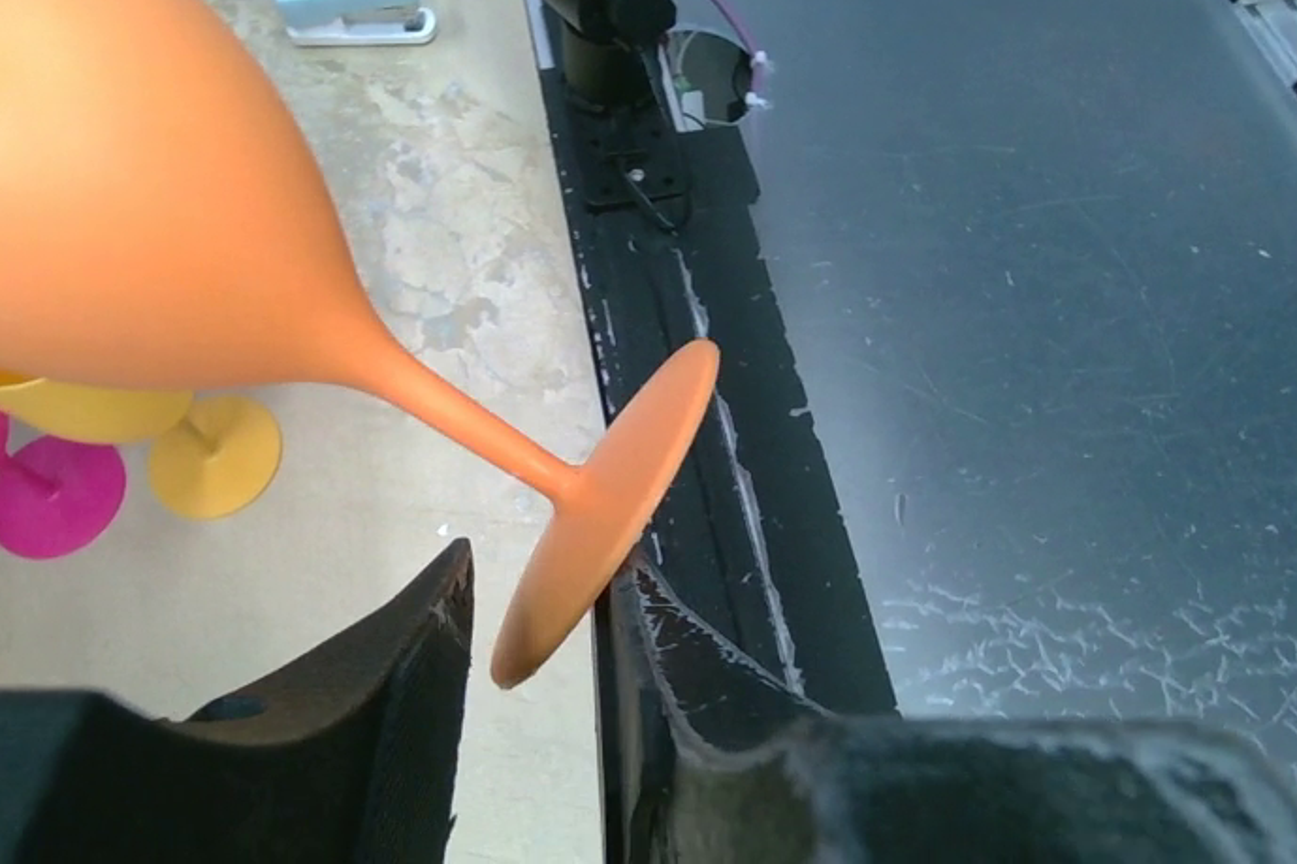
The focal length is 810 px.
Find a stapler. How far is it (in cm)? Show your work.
Pixel: (349, 6)
Edge pixels: (277, 5), (418, 2)
Size in the image = sqrt((418 - 277)**2 + (5 - 2)**2) = 141 px
Physical size ~ 9.7 cm
Distance from the camera = focal length * physical size / size in the image = 810 * 9.7 / 141 = 55.7 cm
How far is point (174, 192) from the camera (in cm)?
11.9
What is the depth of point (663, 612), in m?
0.107
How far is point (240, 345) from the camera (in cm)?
13.4
